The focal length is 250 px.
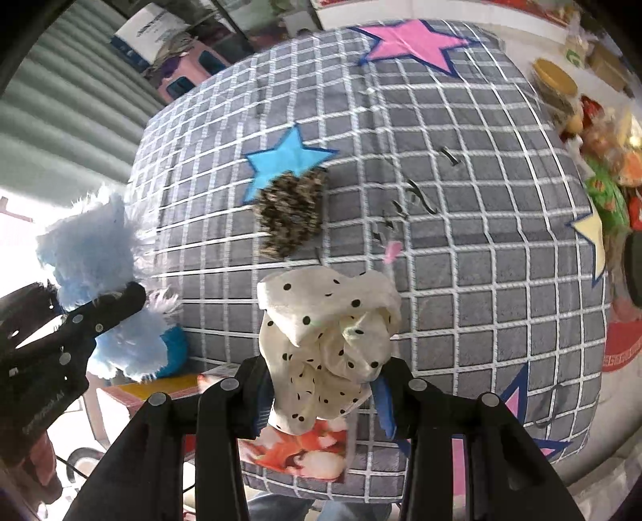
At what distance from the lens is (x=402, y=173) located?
9.47 inches

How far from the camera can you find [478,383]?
19.2 cm

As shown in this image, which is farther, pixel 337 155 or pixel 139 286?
pixel 337 155

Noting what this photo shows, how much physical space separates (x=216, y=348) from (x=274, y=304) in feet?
0.750

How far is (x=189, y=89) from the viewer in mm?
918

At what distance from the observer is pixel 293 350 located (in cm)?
9.4

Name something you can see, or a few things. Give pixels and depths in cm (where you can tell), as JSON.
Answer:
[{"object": "leopard-print scrunchie", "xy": [291, 215], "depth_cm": 23.8}, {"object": "yellow star", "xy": [590, 237]}, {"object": "blue star", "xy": [285, 158], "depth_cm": 28.7}]

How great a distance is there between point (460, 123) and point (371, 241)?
19.1 centimetres

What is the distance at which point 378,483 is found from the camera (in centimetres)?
19.3

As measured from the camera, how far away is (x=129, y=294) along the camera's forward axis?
10.2cm

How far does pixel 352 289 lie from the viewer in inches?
3.75

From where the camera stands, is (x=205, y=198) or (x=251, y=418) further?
(x=205, y=198)

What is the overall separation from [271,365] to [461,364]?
195mm

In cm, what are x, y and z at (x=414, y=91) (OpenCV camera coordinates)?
(12.0, -24.2, 24.5)

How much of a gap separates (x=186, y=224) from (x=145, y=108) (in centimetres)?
116.4

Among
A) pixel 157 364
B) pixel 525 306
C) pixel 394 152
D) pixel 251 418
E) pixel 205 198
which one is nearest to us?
pixel 251 418

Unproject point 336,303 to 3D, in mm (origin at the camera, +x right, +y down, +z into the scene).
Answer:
(5, 11, 91)

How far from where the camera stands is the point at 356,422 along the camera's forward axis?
213 millimetres
